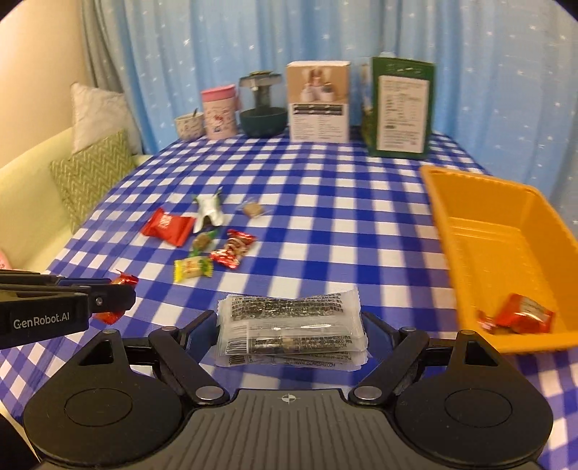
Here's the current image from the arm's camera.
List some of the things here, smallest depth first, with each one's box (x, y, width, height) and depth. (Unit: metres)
- yellow wrapped candy: [174, 256, 39, 27]; 0.285 m
- white wrapped candy: [193, 187, 31, 47]; 0.354 m
- green box: [361, 57, 74, 103]; 0.417 m
- brown and white box: [286, 61, 64, 82]; 0.499 m
- dark green container: [240, 107, 48, 31]; 0.597 m
- pink cup: [201, 85, 37, 55]; 0.601 m
- white patterned cup: [174, 112, 31, 29]; 0.653 m
- green patterned pillow: [49, 130, 86, 103]; 0.906 m

